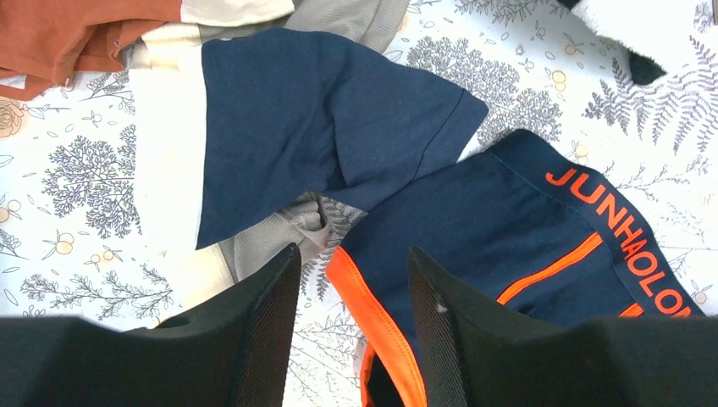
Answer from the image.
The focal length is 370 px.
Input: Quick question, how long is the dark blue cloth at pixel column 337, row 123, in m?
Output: 0.17
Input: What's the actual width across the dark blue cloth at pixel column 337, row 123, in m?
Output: 0.11
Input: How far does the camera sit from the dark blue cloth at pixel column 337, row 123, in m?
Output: 0.24
